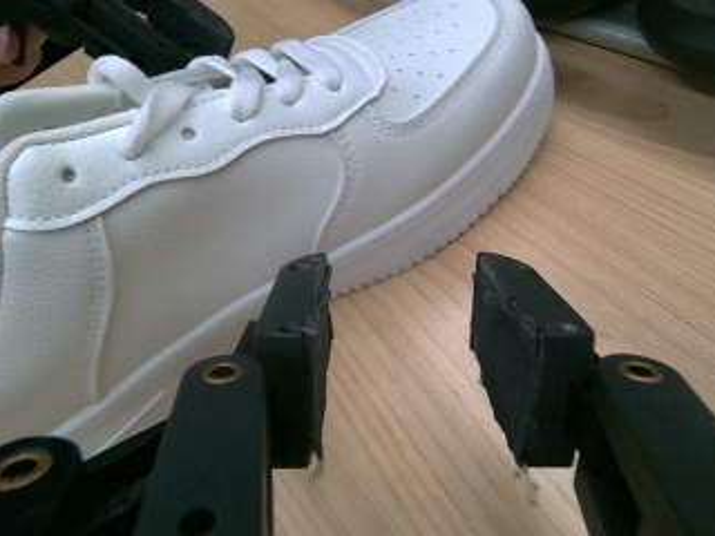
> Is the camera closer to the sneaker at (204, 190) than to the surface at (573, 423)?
no
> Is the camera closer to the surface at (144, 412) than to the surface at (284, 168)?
no
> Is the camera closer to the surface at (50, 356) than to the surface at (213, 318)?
yes
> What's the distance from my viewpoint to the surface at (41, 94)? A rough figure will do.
~142mm
